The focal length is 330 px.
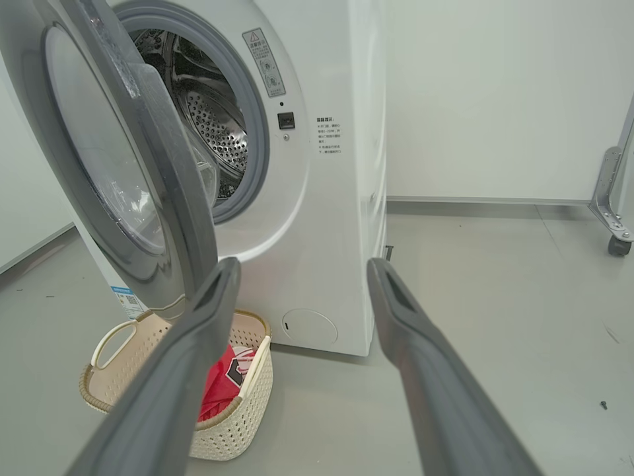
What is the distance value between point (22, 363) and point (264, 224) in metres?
0.735

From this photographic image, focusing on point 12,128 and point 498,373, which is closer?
point 498,373

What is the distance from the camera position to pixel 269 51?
1.299 feet

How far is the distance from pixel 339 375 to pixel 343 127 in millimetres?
439

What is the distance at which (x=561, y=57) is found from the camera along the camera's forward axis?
775 millimetres

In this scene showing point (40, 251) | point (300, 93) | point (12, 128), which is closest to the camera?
point (300, 93)

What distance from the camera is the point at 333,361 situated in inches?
24.76

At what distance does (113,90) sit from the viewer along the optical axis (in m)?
0.224

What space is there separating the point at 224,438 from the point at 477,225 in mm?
920

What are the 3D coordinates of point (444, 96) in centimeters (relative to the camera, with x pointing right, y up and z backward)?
(32.2, 36.2, -87.9)

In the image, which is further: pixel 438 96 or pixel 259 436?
pixel 438 96

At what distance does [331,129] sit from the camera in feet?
1.339

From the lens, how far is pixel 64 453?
1.599ft

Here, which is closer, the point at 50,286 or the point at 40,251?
the point at 50,286

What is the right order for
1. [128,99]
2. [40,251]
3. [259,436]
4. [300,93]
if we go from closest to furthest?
[128,99]
[300,93]
[259,436]
[40,251]

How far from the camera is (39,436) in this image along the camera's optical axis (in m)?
0.518

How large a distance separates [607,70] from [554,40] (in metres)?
0.135

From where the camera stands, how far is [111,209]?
52.7cm

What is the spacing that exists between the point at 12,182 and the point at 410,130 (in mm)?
1261

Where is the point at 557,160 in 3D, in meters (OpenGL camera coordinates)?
(0.619, 0.198, -0.890)

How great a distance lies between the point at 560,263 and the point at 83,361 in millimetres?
1169

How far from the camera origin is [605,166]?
0.860m

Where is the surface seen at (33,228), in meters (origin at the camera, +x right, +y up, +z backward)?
(-0.981, 0.037, -1.021)
